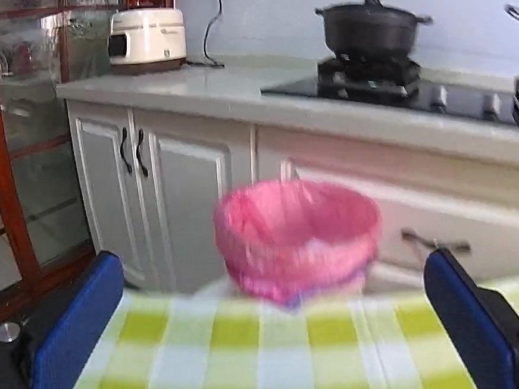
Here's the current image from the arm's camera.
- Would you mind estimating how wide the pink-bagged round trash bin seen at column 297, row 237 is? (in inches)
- The pink-bagged round trash bin seen at column 297, row 237: about 8.8 in.
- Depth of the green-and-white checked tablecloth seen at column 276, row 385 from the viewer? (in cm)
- That's 32.1 cm.
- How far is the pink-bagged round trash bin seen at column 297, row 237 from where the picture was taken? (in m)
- Close to 0.667 m.
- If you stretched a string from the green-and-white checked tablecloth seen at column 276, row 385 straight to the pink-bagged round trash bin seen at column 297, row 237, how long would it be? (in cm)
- I get 35.8 cm.
